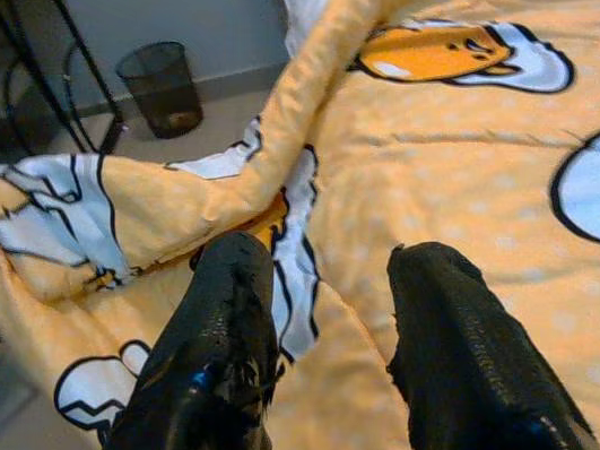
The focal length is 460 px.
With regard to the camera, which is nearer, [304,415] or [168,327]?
[168,327]

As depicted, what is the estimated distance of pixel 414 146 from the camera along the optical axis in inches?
13.15

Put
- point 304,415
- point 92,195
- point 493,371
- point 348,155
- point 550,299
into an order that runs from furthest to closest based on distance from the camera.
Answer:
point 92,195 → point 348,155 → point 304,415 → point 550,299 → point 493,371

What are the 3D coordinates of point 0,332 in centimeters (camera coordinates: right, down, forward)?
(-29.1, 10.5, 44.8)

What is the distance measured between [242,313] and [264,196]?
363mm

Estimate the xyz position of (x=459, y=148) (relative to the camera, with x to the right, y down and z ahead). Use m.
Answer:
(0.110, -0.052, 0.317)

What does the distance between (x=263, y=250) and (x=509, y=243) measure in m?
0.197

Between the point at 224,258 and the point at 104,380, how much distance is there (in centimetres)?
40.7

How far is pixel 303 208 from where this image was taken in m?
0.412

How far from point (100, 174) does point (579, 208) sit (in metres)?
0.445

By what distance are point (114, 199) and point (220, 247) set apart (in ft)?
1.433

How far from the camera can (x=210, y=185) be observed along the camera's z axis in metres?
0.461

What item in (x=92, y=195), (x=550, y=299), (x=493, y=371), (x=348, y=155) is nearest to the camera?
(x=493, y=371)

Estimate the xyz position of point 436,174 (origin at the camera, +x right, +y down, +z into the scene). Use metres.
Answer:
(0.091, -0.033, 0.307)

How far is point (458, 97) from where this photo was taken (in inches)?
14.01

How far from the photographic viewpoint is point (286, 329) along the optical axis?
0.344 metres

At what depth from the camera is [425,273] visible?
0.281 ft

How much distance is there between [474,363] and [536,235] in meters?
0.216

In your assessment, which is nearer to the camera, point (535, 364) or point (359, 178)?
point (535, 364)

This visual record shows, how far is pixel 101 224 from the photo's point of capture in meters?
0.498

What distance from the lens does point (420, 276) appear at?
8.6 cm

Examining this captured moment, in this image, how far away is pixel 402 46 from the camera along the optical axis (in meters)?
0.437
